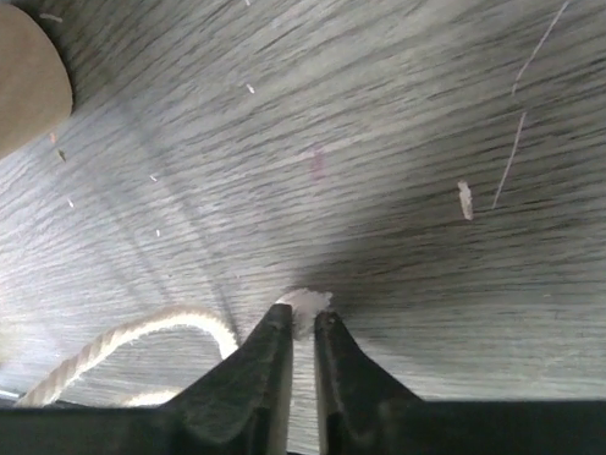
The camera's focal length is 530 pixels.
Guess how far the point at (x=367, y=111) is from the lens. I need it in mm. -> Roughly 107mm.
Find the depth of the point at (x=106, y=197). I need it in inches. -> Roughly 7.3in from the viewpoint.
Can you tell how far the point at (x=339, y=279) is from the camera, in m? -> About 0.139m from the camera.
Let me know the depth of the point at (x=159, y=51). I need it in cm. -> Approximately 13.2cm.
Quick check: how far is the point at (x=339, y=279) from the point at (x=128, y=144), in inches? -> I get 3.0in.
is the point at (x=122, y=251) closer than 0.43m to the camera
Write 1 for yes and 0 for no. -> 1
